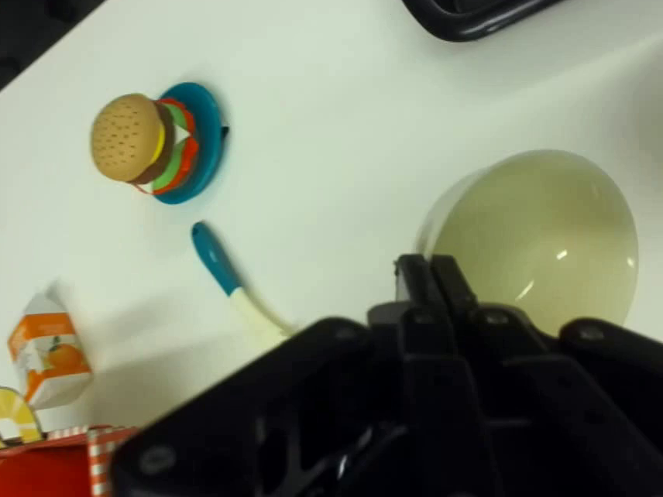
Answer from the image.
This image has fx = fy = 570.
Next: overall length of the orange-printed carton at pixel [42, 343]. Looks like 9.3 cm.
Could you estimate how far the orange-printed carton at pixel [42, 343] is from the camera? Looks like 48.9 cm.
